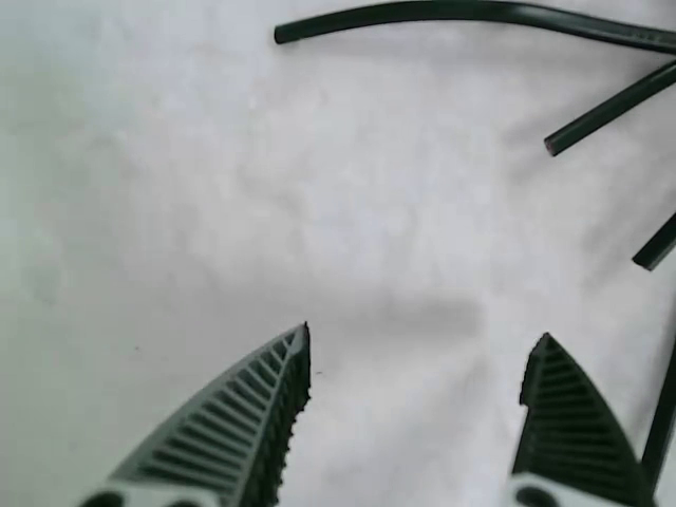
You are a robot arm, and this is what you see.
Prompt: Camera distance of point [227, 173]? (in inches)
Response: around 5.2 inches

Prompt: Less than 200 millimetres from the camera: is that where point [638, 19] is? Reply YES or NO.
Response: YES

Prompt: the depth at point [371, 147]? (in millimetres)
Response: around 126 millimetres

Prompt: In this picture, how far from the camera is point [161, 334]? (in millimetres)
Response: around 141 millimetres

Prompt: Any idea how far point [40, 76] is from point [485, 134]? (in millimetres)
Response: around 122 millimetres

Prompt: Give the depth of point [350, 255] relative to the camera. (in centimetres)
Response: around 13.1 centimetres

